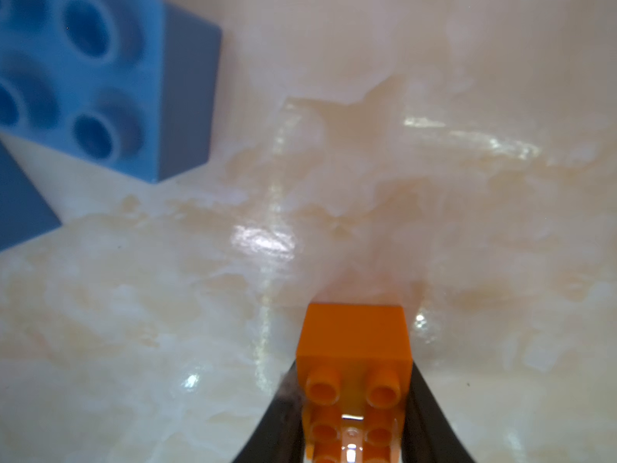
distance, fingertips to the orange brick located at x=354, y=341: 2.9cm.
